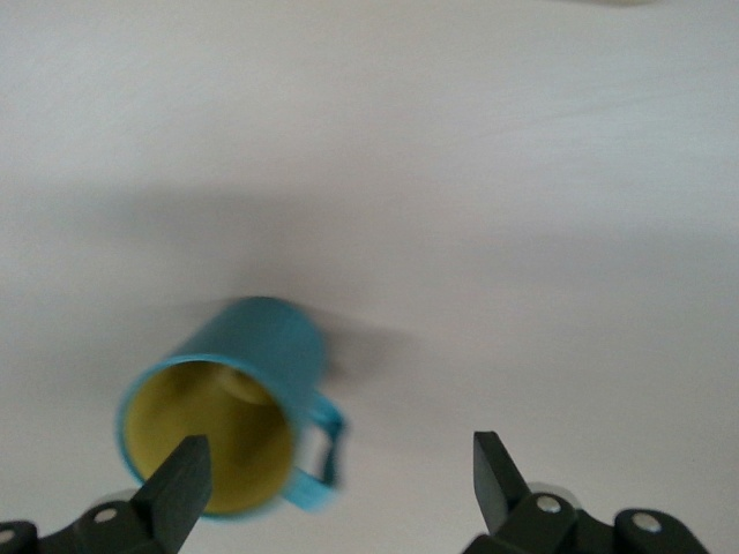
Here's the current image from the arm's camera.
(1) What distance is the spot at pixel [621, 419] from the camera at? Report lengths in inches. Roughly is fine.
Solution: It's 12 in away.
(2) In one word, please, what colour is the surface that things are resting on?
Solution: White
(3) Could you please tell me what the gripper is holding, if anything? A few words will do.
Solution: Nothing, it's empty
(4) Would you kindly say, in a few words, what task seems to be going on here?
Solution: Reaching for a mug
